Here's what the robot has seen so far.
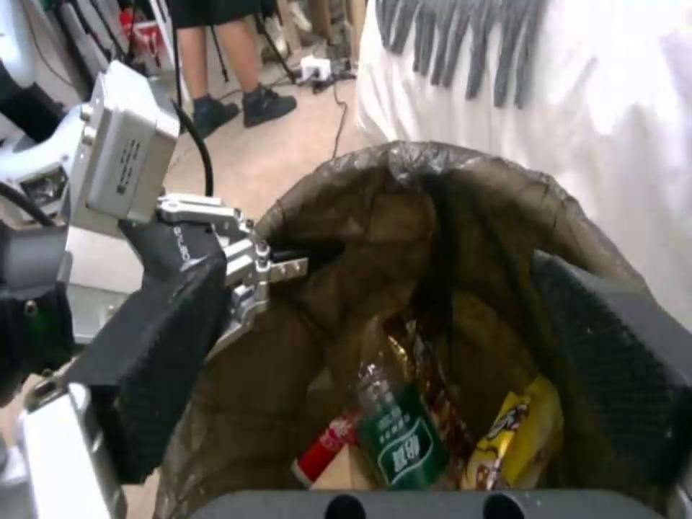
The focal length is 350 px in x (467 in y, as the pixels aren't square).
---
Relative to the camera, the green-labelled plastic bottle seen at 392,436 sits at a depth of 27 cm.
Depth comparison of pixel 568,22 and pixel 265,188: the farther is pixel 265,188.
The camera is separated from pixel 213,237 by 22 cm.
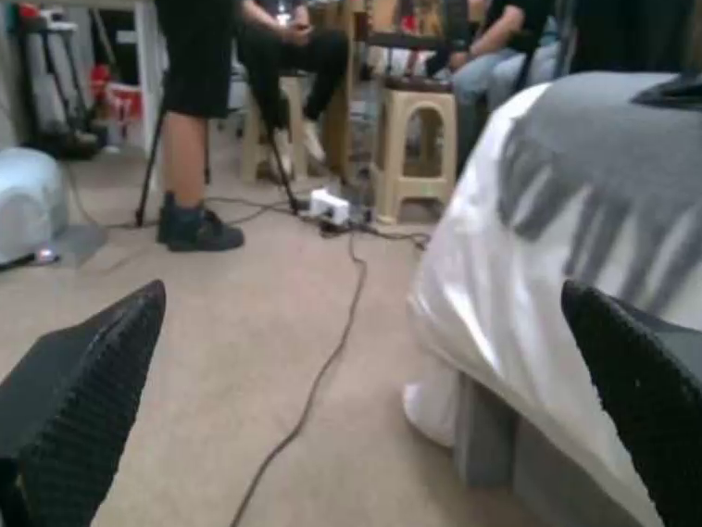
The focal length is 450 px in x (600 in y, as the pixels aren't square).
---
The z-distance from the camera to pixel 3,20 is 215 cm.
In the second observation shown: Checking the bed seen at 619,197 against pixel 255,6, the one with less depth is the bed seen at 619,197.
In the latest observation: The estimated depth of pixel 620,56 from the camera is 104 cm.
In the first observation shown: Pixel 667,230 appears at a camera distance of 26 cm.
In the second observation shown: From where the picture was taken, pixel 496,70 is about 220 cm away.
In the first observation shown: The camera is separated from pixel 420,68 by 56 cm.
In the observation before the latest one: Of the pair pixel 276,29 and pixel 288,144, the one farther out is pixel 276,29.
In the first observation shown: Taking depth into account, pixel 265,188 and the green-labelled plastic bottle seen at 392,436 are 119 cm apart.
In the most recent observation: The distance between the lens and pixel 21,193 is 143 cm.
